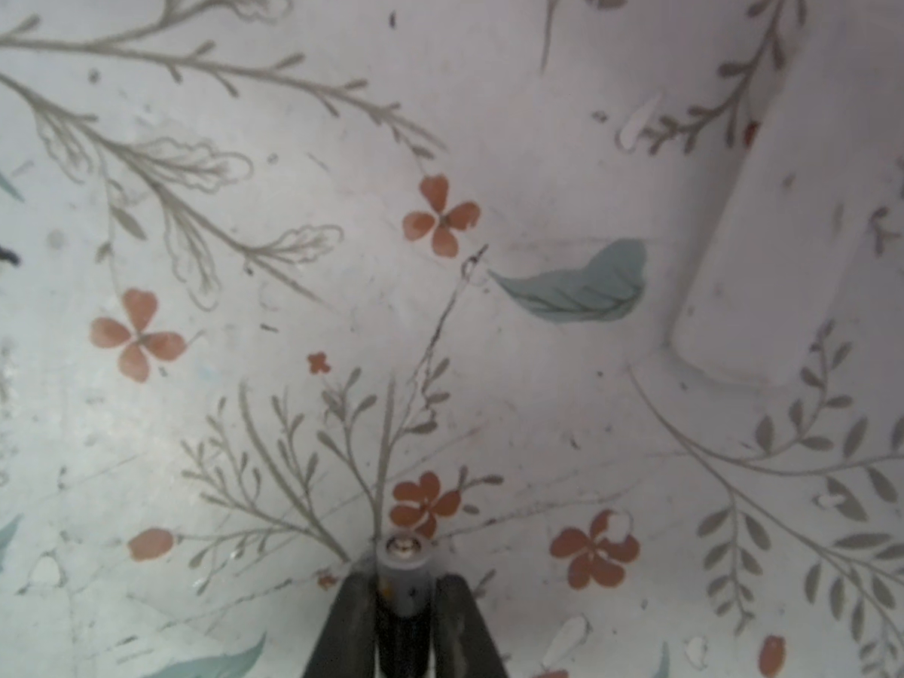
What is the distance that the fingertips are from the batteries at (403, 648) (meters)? 0.006
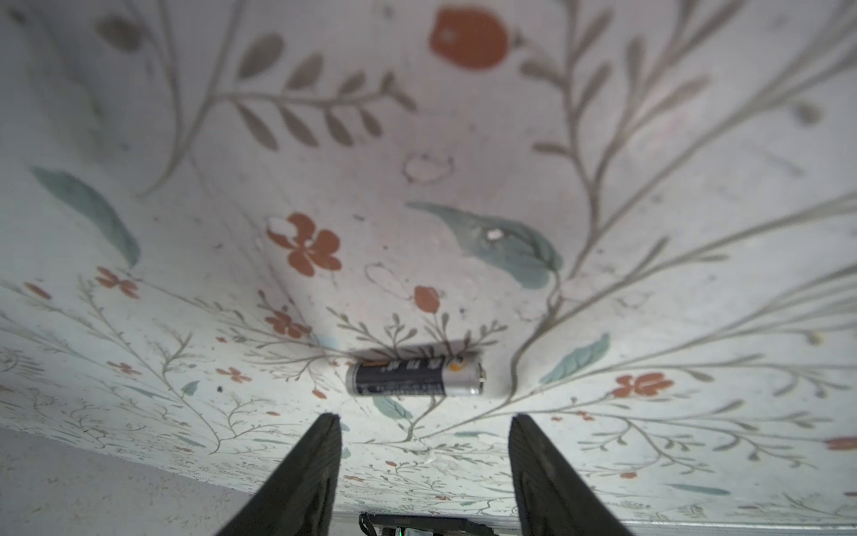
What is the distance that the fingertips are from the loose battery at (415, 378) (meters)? 0.020
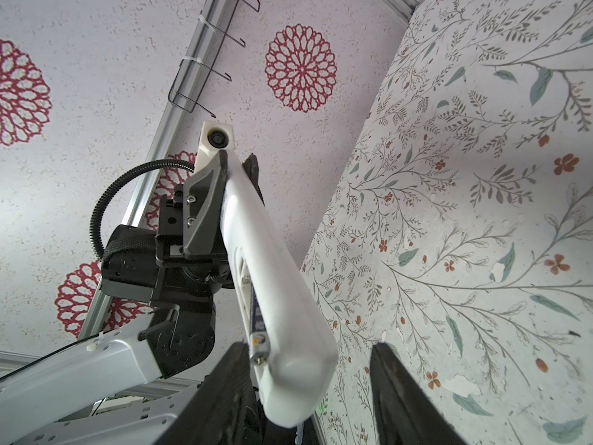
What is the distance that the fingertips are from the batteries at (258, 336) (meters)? 0.023
